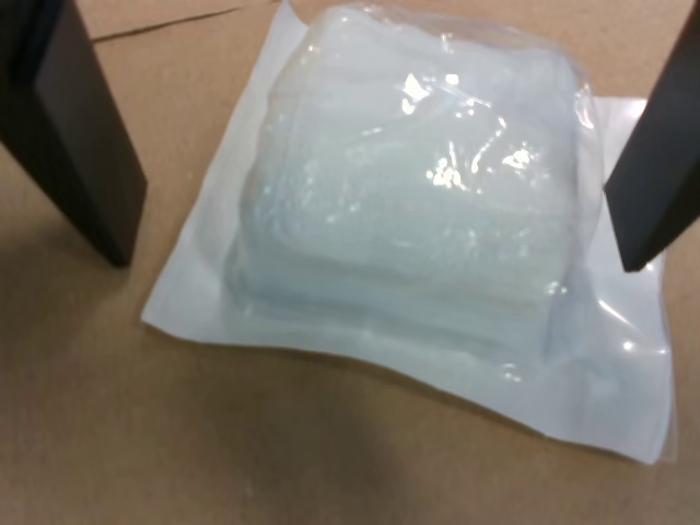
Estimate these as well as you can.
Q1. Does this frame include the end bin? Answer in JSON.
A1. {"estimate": false}

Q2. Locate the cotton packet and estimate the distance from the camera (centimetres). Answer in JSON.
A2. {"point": [416, 208], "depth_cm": 9.7}

